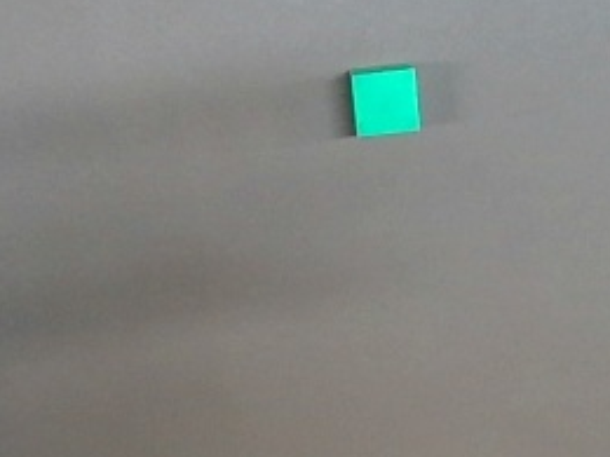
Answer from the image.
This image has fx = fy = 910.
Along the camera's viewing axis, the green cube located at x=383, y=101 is 0.51 metres out.
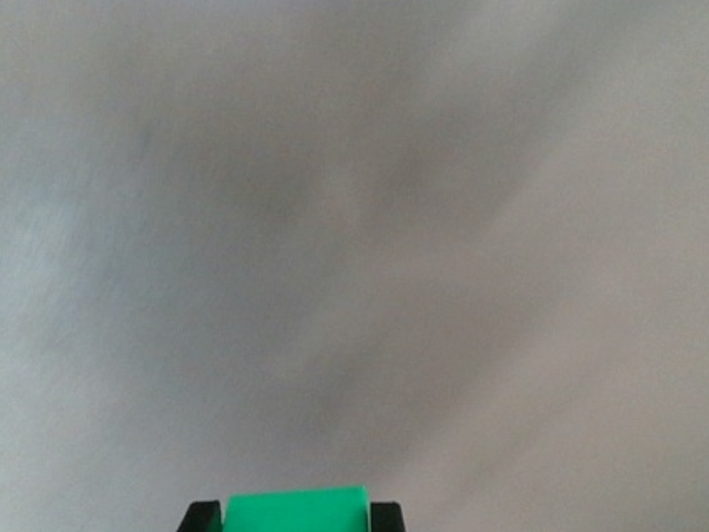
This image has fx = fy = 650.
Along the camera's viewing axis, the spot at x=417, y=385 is 0.28 metres out.
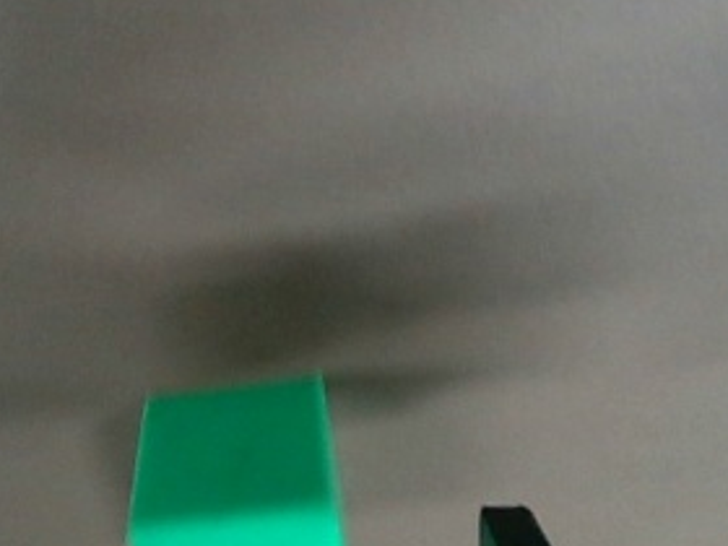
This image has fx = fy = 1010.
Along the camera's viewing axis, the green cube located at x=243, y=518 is 0.18 metres out.
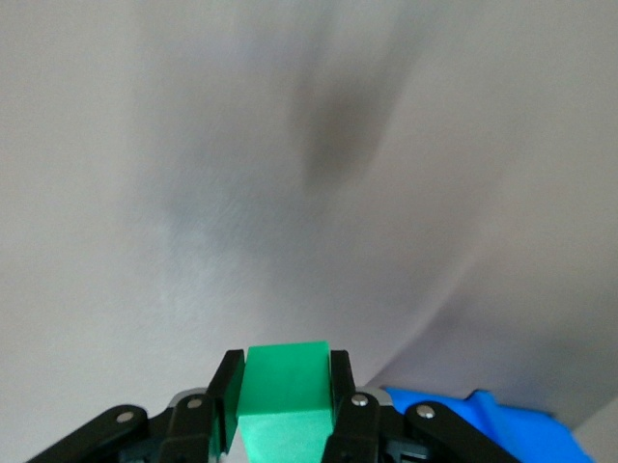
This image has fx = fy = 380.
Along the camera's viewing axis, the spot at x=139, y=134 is 0.22 metres out.
